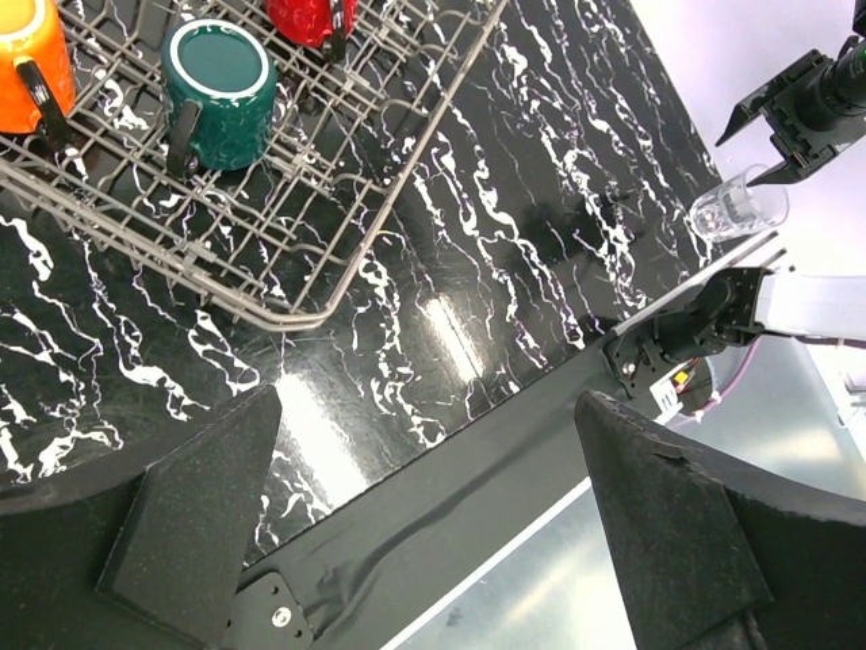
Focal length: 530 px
With respect to the gripper tips, the lateral displacement of the orange cup @ <37, 84> is 27.1 centimetres left.
Distance from the claw tips to the dark teal cup @ <218, 71> is estimated at 36.2 centimetres.
Along the tool axis, the orange cup @ <37, 84> sits beyond the tool tip by 27.3 centimetres.
